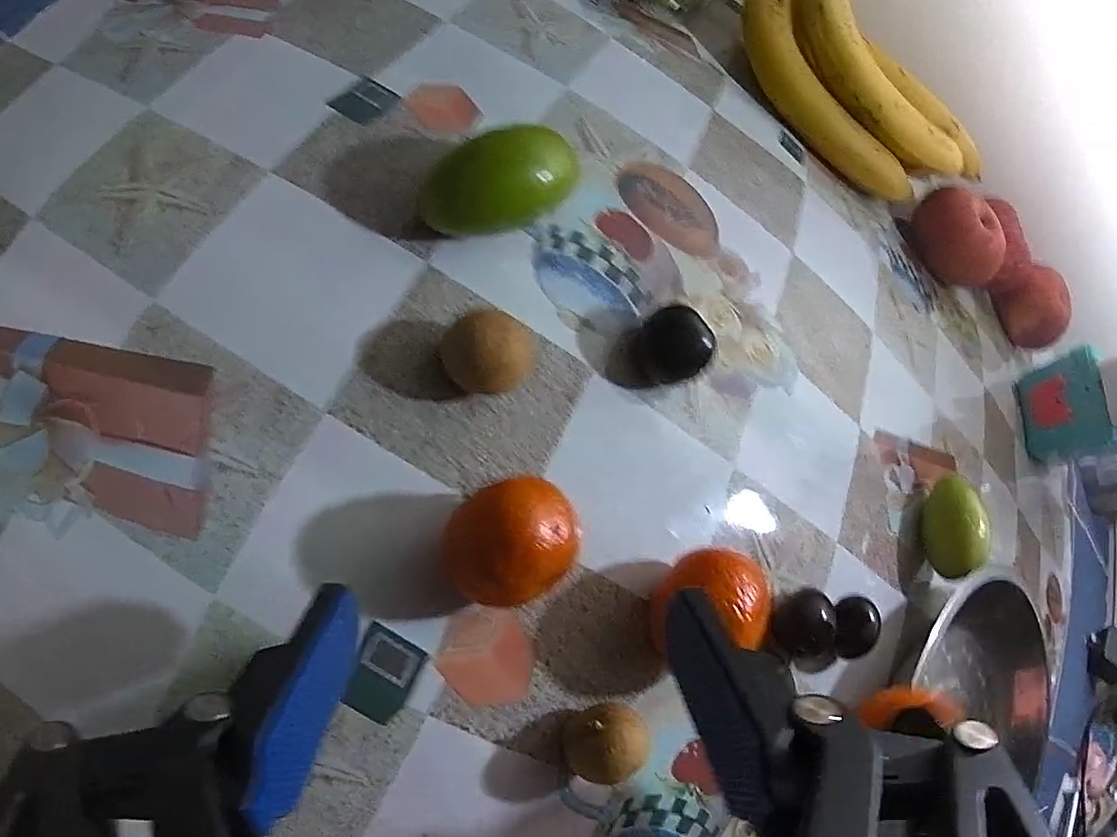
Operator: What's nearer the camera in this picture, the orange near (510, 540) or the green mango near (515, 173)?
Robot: orange
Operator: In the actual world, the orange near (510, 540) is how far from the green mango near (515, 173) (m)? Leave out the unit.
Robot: 0.114
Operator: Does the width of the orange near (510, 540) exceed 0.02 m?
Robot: yes
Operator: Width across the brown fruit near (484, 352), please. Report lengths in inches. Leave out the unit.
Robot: 1.0
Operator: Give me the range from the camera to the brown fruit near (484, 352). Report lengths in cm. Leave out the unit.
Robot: 16.3
